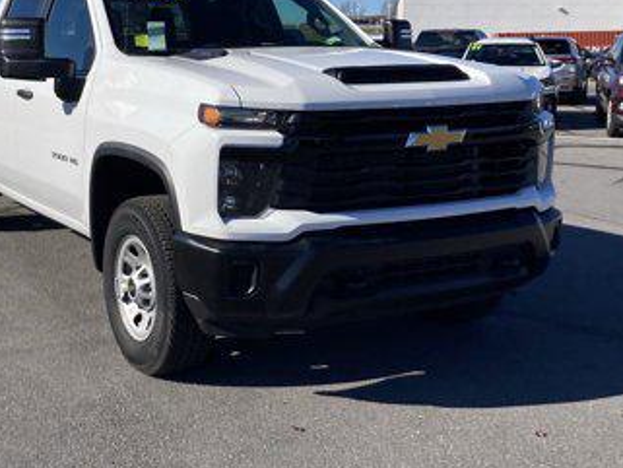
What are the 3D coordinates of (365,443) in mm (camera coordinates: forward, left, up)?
(4180, -216, -848)

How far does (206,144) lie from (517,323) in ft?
8.18

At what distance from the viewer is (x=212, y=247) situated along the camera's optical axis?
413 centimetres

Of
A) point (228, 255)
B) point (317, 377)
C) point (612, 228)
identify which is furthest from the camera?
point (612, 228)

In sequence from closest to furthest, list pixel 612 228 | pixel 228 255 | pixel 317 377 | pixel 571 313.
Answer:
1. pixel 228 255
2. pixel 317 377
3. pixel 571 313
4. pixel 612 228

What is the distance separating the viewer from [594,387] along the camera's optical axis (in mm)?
4866

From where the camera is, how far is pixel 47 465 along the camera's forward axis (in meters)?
3.90

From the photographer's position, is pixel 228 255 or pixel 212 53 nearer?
pixel 228 255

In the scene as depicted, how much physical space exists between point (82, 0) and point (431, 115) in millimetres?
2409

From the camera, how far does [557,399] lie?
472cm

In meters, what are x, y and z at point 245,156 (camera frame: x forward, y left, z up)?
(4.14, 0.27, 0.32)

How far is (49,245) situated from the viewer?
775cm

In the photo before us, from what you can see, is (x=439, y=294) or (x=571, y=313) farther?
(x=571, y=313)

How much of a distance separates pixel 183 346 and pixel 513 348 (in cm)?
183

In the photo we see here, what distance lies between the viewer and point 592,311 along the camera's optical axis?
612 cm

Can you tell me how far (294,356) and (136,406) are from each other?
3.33ft

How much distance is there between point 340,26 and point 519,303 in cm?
204

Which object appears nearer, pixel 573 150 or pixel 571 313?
pixel 571 313

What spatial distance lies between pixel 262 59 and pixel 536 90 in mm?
1331

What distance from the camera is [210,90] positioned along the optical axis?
4.21 metres

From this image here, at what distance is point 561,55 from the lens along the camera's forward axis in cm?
2394

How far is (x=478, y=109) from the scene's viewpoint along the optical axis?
459cm

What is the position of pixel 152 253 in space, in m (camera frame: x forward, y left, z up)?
(4.53, 0.72, -0.09)
